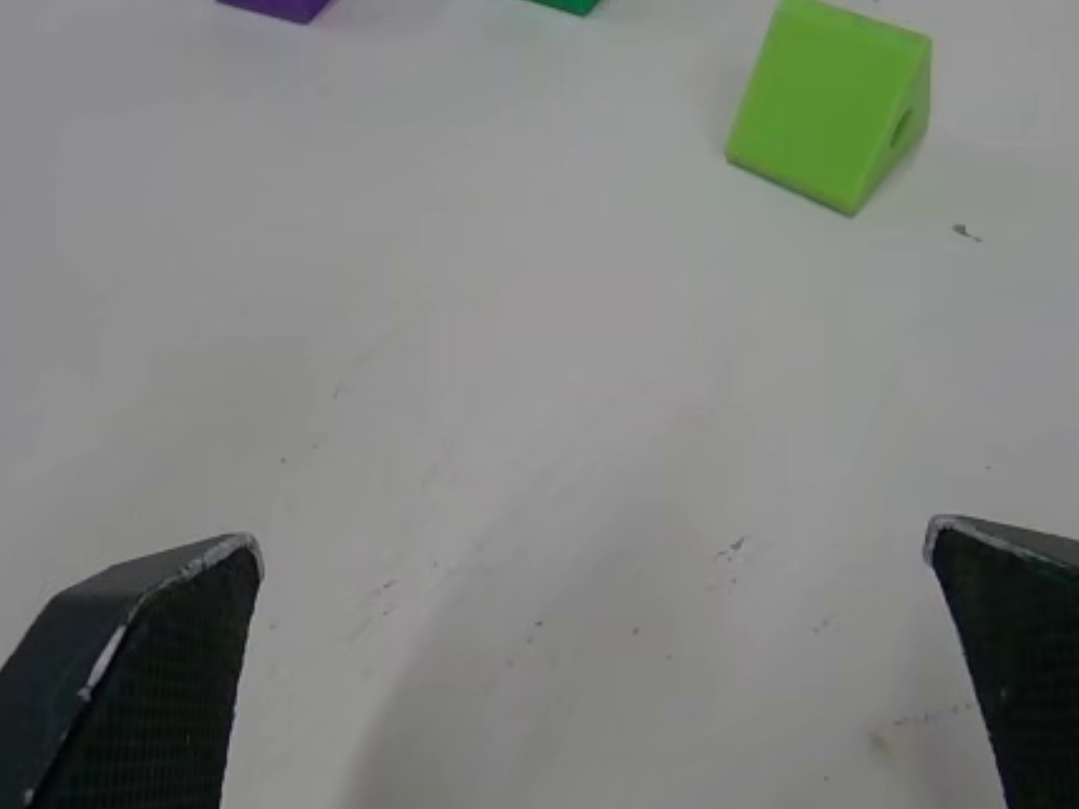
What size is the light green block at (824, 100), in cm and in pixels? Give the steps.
True span ≈ 3.5 cm
Edges: (754, 73), (919, 137)
Span in the image = sqrt((919 - 754)^2 + (137 - 73)^2) = 177 px
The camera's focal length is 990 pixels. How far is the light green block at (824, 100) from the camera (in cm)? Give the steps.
Depth = focal length * true span / span in the image = 990 * 3.5 / 177 = 19.6 cm
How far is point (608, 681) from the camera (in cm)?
14.1
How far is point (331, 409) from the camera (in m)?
0.171
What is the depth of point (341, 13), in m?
0.246
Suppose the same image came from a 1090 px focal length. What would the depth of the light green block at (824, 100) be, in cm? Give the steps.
Depth = focal length * true span / span in the image = 1090 * 3.5 / 177 = 21.6 cm
